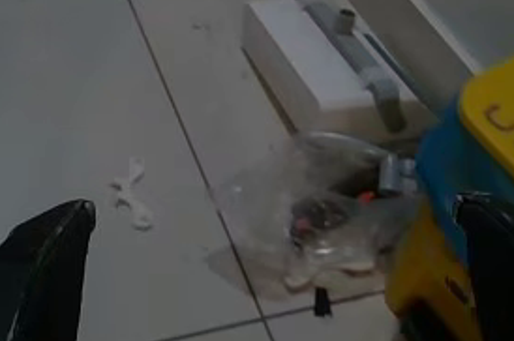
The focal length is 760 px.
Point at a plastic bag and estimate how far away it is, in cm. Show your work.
Position in the image: (310, 210)
Opposite edges: (247, 259), (400, 160)
Apparent span = sqrt((400 - 247)^2 + (259 - 160)^2) = 182 px
Actual span ≈ 22.6 cm
Depth = focal length * actual span / apparent span = 760 * 22.6 / 182 = 94.4 cm
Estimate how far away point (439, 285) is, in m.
0.770
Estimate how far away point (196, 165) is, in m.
0.968
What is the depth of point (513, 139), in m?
0.629
